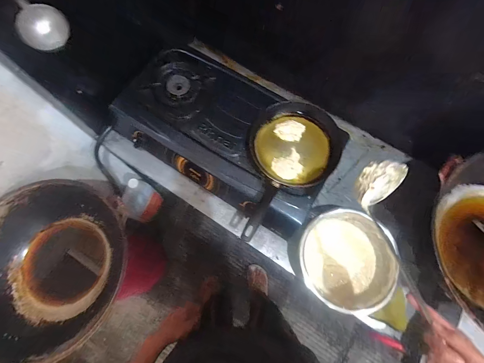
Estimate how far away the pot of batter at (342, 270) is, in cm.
72.8
